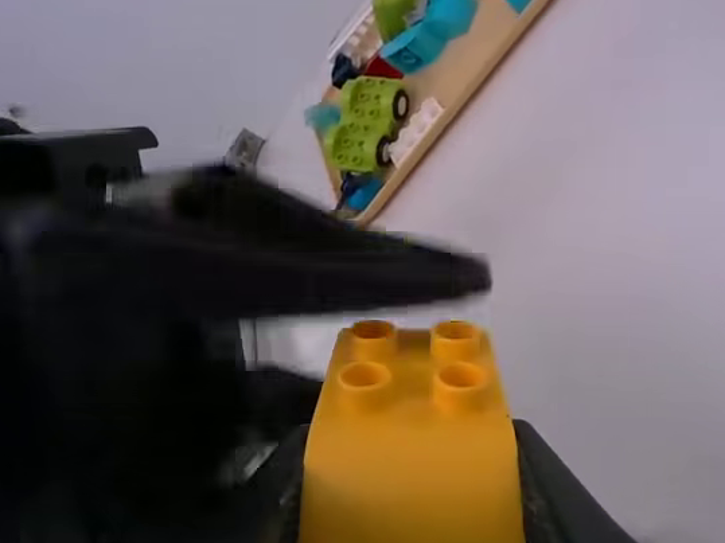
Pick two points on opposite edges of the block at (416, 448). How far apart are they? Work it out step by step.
Physical span: about 3.1 cm
Endpoints: (306, 448), (517, 448)
Span in the image = 517 - 306 = 211 px
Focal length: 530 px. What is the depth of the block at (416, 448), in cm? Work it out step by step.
Distance = focal length * physical span / span in the image = 530 * 3.1 / 211 = 7.8 cm
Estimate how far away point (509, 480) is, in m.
0.07
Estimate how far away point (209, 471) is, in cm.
11.9
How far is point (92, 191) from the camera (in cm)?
11.6
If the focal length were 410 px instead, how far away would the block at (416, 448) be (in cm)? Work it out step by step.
Distance = focal length * physical span / span in the image = 410 * 3.1 / 211 = 6.0 cm
